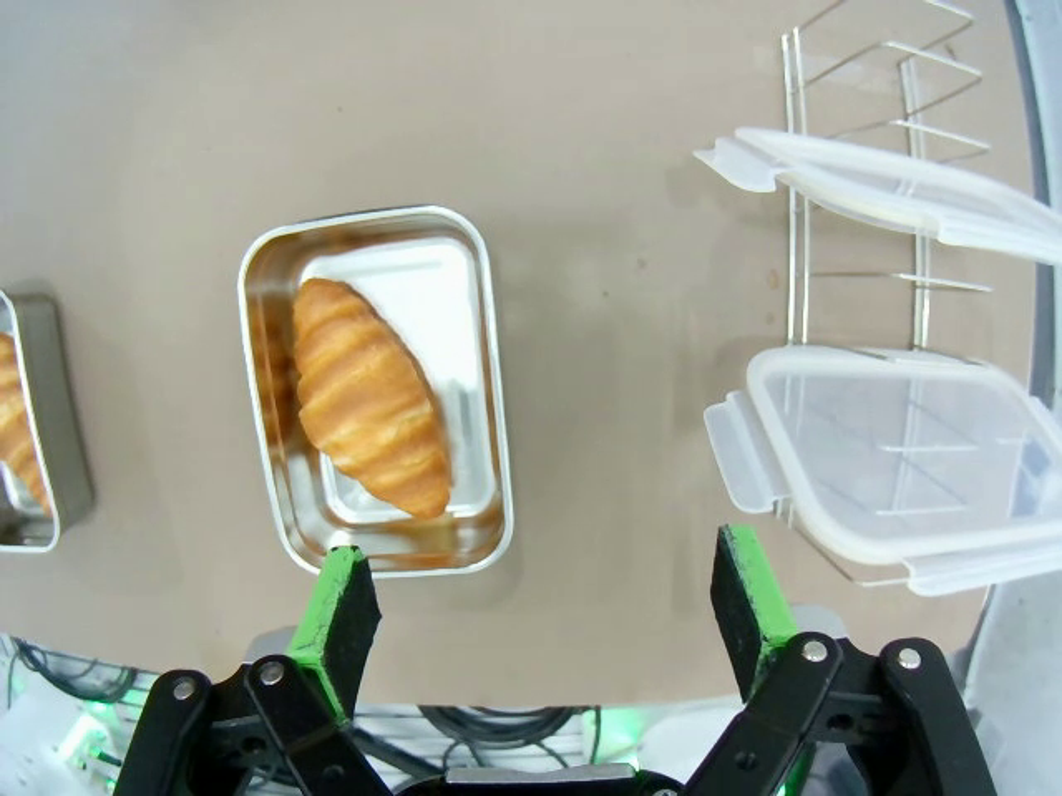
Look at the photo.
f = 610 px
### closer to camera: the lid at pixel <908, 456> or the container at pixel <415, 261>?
The lid sits closer.

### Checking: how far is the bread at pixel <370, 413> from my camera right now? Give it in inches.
11.6 inches.

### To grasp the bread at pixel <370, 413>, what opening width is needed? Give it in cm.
6.9 centimetres, roughly.

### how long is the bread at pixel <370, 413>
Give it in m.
Roughly 0.143 metres.

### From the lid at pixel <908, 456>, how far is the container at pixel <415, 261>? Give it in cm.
It comes to 27.3 centimetres.

